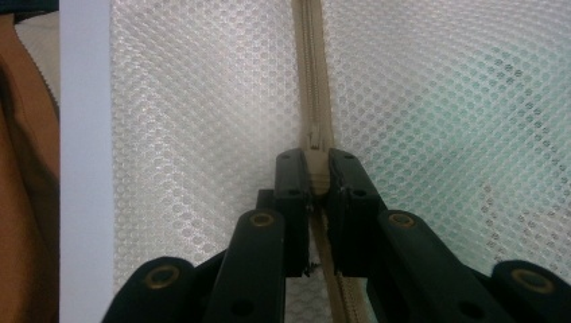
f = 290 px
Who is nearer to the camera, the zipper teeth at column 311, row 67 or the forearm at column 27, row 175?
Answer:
The zipper teeth, by the look of it.
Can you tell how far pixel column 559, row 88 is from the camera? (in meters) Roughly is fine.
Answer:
Somewhere near 0.12 meters.
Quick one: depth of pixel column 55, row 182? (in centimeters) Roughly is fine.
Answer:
It's about 18 centimeters away.
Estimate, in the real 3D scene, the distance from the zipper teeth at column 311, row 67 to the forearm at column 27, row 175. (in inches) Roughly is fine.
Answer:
roughly 7 inches
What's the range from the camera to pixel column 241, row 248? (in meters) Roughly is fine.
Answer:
It's roughly 0.06 meters from the lens.
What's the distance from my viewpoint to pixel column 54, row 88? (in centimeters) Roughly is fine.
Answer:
Depth: 18 centimeters.
